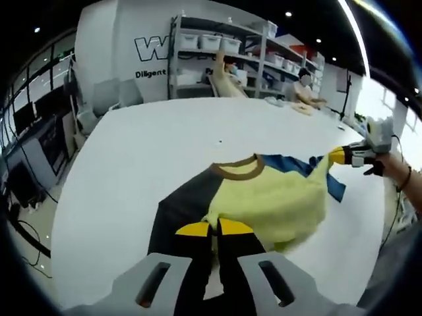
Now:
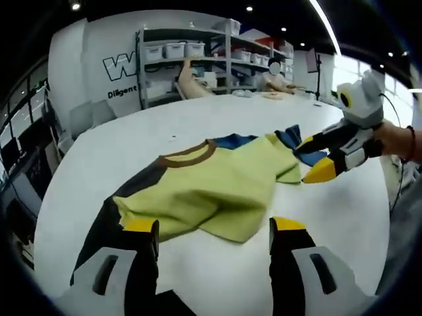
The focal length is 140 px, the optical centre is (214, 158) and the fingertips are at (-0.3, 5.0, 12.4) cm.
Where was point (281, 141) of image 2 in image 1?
[318, 169]
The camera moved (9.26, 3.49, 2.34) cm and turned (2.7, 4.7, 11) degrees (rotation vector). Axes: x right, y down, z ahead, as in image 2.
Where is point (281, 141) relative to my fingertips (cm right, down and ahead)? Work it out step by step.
In image 1: (318, 169)
Lens distortion: too large to triangulate
Depth ≈ 31.3 cm
Right of the camera ≈ 16.6 cm
Down from the camera ≈ -4.1 cm
From the fingertips = (right, down, depth) - fingertips = (16.6, -4.1, 31.3) - (-0.3, 5.0, 12.4) = (16.9, -9.1, 18.9) cm
If I closed now, would that point be between the fingertips? no
